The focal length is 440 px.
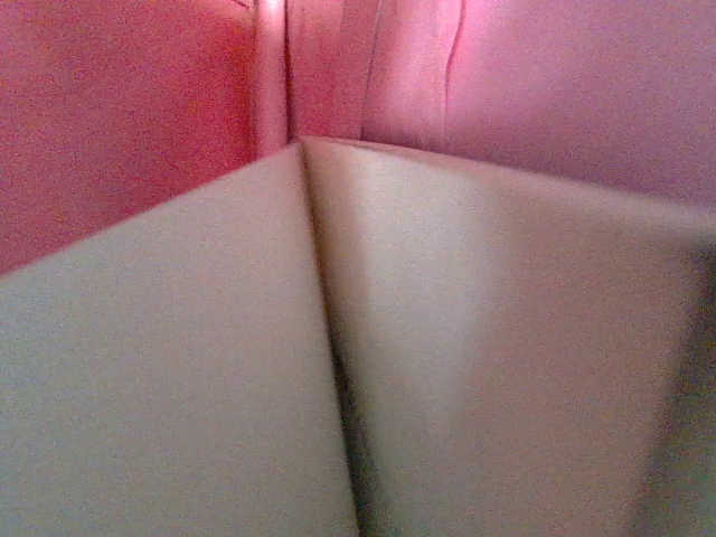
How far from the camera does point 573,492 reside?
5.6cm
